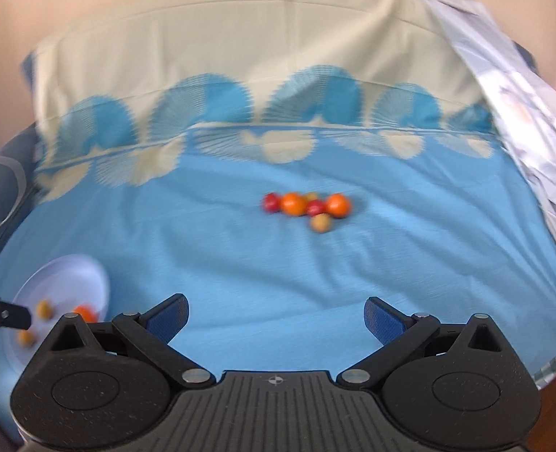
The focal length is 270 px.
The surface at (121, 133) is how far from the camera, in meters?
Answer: About 0.554 meters from the camera.
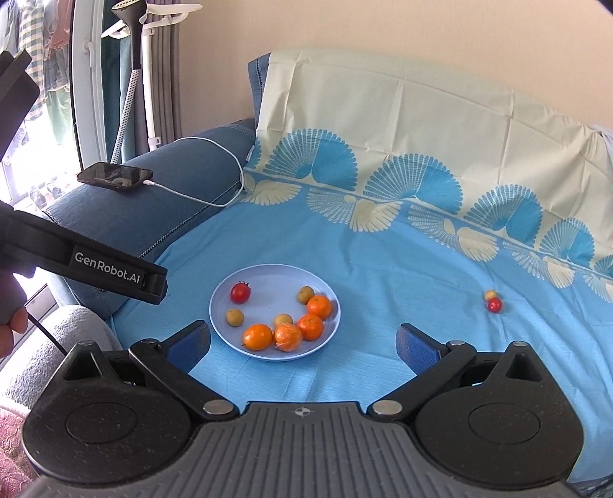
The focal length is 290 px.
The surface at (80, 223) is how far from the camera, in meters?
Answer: About 0.338 meters from the camera.
